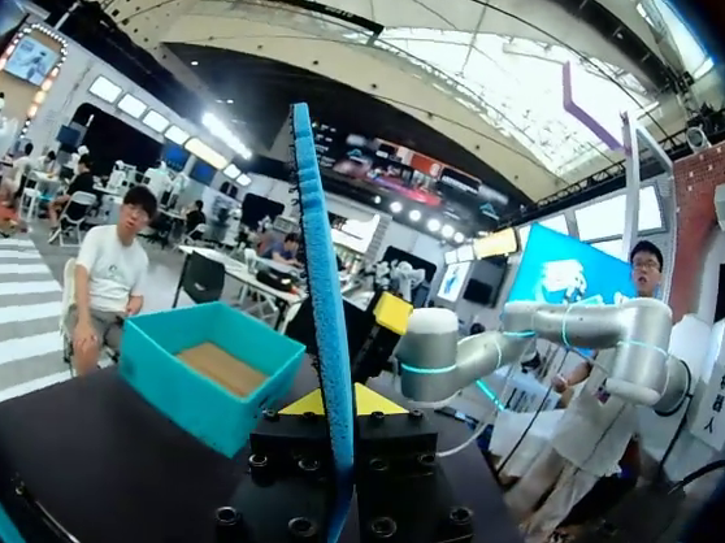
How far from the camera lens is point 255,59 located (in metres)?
4.23

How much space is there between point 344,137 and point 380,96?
1798mm

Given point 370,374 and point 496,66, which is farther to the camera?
point 496,66

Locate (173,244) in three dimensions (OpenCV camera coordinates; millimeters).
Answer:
(-3829, -572, 4628)

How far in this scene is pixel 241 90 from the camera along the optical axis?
16.586 feet

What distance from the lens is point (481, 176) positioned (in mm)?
5866

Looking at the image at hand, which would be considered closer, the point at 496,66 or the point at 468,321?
the point at 496,66

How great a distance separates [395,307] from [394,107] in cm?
565.1

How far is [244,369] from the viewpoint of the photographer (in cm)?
68.9

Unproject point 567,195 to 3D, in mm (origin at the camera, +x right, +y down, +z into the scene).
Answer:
(3886, -1454, 4002)

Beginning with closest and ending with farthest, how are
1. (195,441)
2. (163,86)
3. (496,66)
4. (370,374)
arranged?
(370,374), (195,441), (496,66), (163,86)

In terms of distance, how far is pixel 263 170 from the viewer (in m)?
5.86

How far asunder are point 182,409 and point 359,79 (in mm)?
5510

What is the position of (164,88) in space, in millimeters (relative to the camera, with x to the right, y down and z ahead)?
(-4325, -4153, 3892)

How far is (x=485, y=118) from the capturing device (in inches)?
173.22

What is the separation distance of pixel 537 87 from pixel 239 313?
5.10m

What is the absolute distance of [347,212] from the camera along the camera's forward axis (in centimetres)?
613.1

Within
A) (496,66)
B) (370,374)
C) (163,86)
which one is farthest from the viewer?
(163,86)

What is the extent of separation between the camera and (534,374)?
315.2 centimetres

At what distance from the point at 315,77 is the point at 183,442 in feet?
20.54

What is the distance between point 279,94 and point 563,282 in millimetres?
6475

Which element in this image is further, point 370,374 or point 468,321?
point 468,321

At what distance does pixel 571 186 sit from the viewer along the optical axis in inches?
156.01
